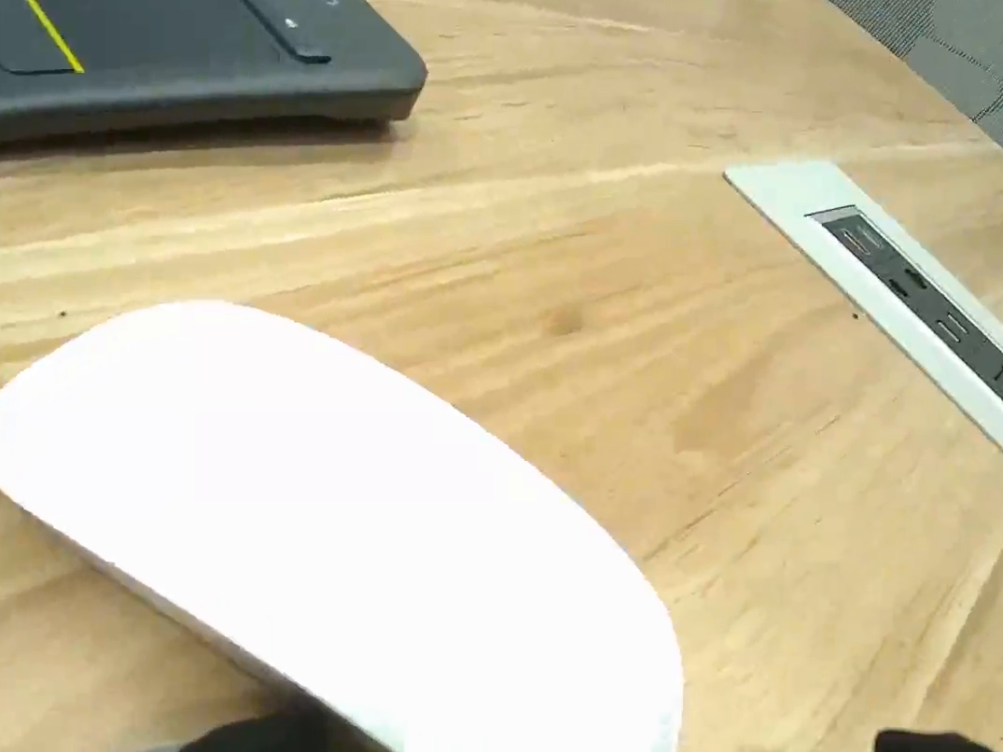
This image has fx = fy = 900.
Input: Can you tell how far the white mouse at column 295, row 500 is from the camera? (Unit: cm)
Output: About 11.9 centimetres from the camera.
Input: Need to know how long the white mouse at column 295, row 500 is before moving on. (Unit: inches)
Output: It's about 4.1 inches long.
